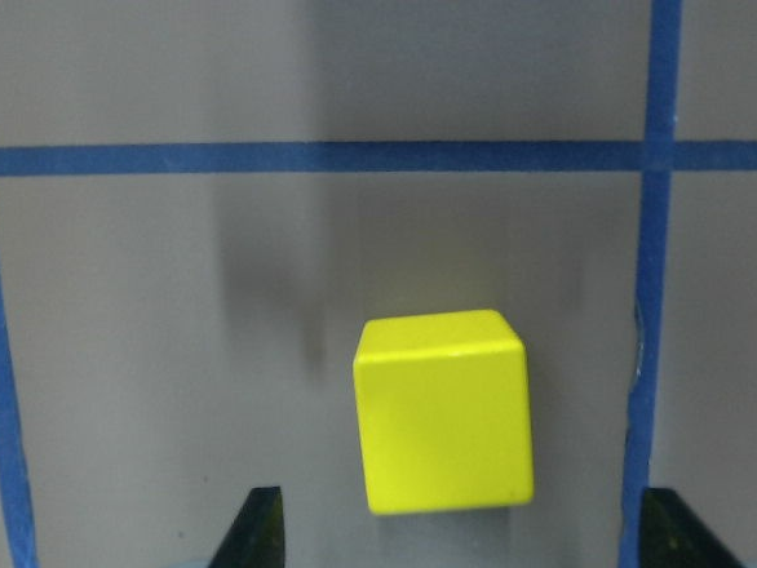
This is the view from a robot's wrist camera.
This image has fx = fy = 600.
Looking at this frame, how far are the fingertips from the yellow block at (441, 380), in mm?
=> 22
